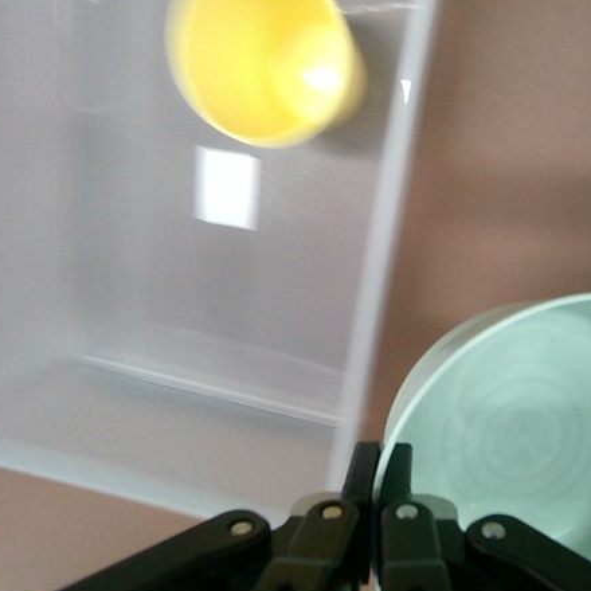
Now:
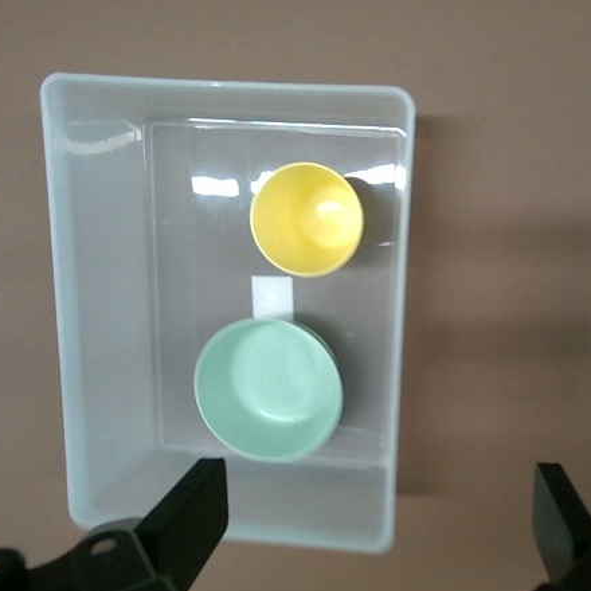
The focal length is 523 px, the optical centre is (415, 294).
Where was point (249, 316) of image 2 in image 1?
[189, 209]
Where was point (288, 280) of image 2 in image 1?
[249, 161]
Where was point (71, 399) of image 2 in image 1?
out of view
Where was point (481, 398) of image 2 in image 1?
hidden
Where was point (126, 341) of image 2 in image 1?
[21, 213]
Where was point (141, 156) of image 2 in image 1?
out of view
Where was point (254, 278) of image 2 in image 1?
[199, 150]
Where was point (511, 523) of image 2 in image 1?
hidden
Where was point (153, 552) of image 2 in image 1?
on the gripper
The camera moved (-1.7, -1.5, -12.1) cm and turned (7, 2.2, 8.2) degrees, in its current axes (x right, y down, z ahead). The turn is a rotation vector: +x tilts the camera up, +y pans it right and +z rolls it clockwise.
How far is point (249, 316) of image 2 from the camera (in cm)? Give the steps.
In image 1: (189, 209)
Lens distortion: small
Corrected for the turn = (189, 209) rotated by (-7, -2.2, -8.2) degrees = (161, 307)
Shift in x = 161 - 249 = -88 px
Pixels from centre = 161 - 415 = -254 px
Depth = (focal length * move right - pixels from centre * move ahead) / shift = (523 * (-1.7) - (-254) * (-12.1)) / (-88) = (-889.1 - 3073.4) / (-88) = -3962.5 / (-88) = 45.0 cm
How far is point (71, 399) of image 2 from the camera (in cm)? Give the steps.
In image 1: out of view, so can't triangulate
Estimated depth ≈ 37.0 cm
